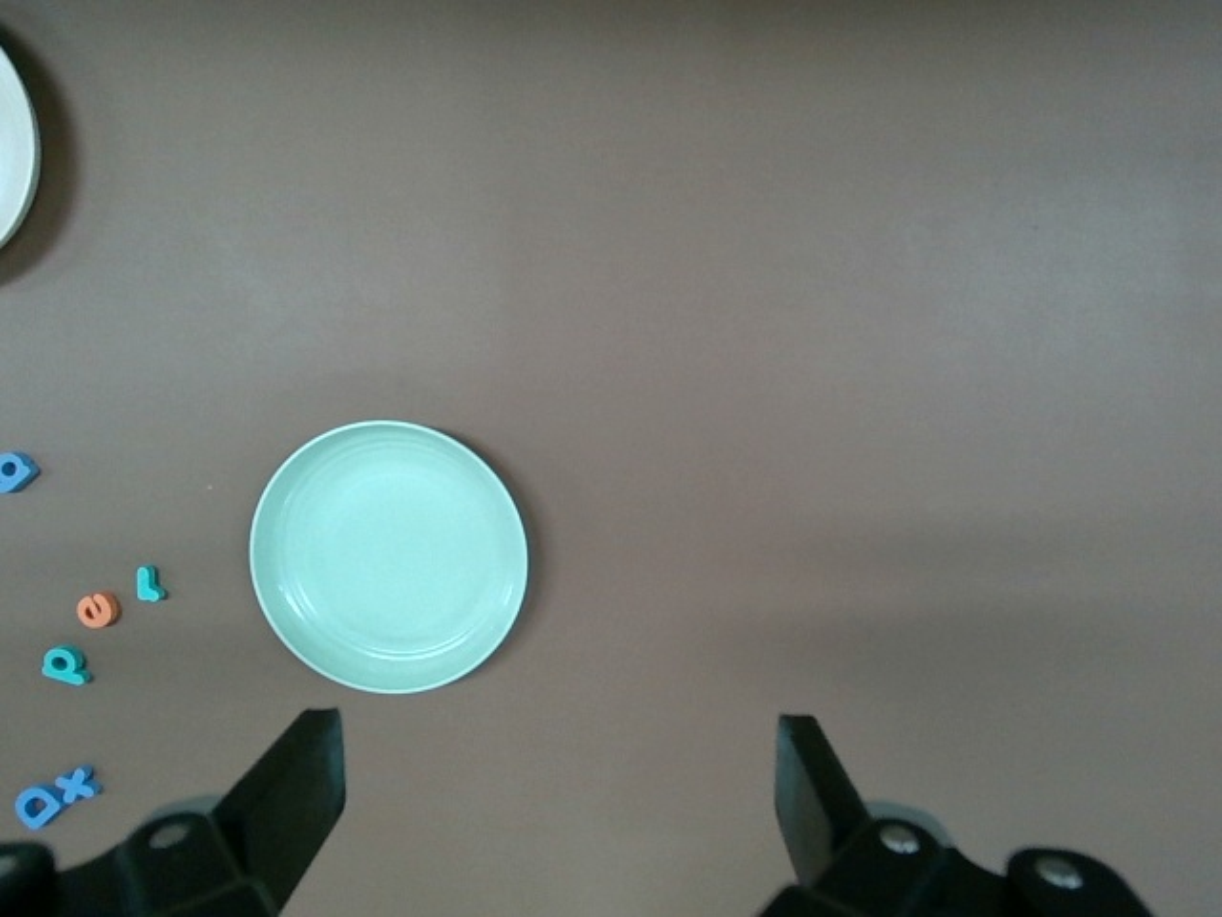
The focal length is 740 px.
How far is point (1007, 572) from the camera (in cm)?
54.8
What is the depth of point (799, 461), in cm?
54.0
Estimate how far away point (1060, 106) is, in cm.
51.2
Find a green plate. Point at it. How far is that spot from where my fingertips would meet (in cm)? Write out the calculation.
Where the fingertips would meet: pixel (567, 730), depth ≈ 16.4 cm
Green plate: pixel (388, 556), depth ≈ 54.6 cm
Forward = object depth - fingertip depth = 54.6 - 16.4 = 38.2 cm
Right of the fingertips ≈ -15.7 cm
Down from the fingertips ≈ 1.1 cm
Straight-line distance = √(forward² + right² + down²) = √(38.2² + (-15.7)² + 1.1²) = 41.3 cm
